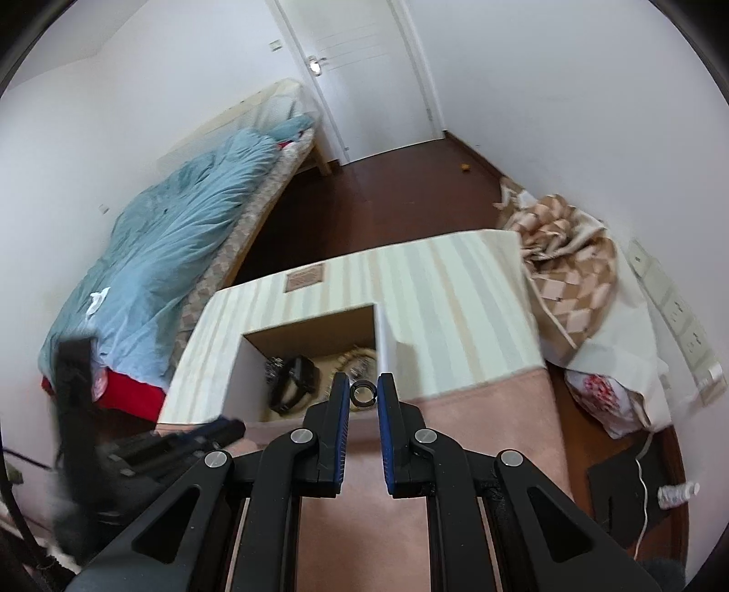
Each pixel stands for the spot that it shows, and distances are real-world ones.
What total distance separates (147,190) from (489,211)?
2.419 meters

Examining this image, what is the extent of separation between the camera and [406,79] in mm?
1640

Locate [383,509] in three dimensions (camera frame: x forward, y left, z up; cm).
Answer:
(21.1, -1.9, -18.2)

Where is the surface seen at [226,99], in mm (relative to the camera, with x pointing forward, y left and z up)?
(1628, 1123, 1733)

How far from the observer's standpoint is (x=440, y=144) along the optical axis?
1936 millimetres

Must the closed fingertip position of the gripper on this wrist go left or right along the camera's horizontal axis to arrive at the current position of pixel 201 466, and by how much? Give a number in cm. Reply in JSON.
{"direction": "left", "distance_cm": 4.3}

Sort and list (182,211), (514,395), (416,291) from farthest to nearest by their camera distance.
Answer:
(182,211) → (416,291) → (514,395)

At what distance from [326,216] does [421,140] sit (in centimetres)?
120.5

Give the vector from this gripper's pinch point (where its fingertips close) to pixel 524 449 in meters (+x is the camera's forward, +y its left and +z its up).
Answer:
(0.073, -0.147, -0.091)

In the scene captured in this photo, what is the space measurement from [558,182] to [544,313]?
1.786 feet

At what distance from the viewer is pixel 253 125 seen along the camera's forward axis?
1747 mm

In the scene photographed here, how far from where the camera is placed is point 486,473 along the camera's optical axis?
6.0cm

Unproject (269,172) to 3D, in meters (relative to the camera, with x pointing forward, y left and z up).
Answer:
(1.120, 0.420, 0.625)

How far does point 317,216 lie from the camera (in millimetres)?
1668

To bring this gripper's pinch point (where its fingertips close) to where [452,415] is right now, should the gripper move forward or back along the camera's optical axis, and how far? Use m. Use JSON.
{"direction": "forward", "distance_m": 0.123}

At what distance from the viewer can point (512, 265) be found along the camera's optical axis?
388 mm

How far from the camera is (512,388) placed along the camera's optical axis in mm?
246

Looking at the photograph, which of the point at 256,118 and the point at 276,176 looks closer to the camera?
the point at 276,176

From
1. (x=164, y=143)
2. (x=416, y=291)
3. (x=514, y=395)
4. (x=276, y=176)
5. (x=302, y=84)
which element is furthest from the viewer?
(x=164, y=143)

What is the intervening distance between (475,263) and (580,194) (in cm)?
64.8

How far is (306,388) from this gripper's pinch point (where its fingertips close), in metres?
0.198

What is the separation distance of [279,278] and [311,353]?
218mm

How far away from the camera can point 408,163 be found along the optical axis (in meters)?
1.827

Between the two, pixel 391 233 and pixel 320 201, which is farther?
pixel 320 201

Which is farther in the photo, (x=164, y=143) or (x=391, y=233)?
(x=164, y=143)

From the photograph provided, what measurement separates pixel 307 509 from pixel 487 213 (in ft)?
4.305

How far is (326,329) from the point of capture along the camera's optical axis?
1.028 ft
